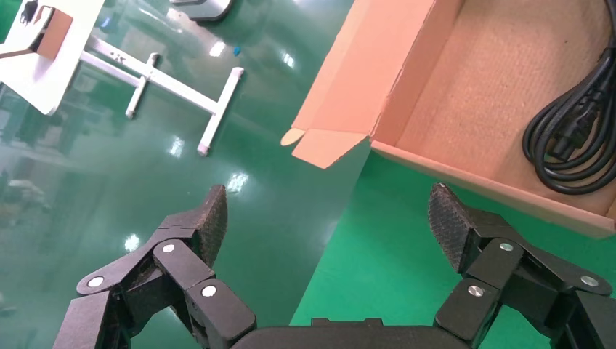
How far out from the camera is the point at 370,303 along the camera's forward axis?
323 mm

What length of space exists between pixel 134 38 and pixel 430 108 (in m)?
2.94

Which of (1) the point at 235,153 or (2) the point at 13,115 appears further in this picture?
(2) the point at 13,115

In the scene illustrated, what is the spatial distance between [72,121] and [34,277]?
1.32m

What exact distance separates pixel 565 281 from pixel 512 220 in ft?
0.63

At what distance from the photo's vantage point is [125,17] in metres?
2.80

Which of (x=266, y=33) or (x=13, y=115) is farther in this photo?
(x=13, y=115)

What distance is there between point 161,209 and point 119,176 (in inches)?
24.25

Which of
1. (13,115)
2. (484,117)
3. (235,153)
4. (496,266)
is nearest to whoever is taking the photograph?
(496,266)

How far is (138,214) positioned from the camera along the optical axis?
75.14 inches

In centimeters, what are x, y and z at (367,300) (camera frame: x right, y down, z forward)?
(6.0, 12.6, 32.6)

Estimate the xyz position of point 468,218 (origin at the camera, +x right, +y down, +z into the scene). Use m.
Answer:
(0.062, 0.016, 0.123)

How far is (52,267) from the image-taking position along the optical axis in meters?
2.21

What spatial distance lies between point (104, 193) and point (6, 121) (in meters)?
1.55

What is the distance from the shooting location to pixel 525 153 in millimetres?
254

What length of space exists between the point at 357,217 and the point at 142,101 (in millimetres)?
2310

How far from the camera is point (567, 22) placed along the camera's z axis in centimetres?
26.3

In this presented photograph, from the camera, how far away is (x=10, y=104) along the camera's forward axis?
2827 millimetres

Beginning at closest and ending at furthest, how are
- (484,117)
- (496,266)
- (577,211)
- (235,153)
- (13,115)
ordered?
(496,266), (577,211), (484,117), (235,153), (13,115)

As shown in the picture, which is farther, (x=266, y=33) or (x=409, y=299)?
(x=266, y=33)

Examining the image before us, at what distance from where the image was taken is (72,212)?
7.644 feet

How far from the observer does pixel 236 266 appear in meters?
1.37

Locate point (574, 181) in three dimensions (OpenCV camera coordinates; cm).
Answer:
(20.3, 0.2, 24.0)
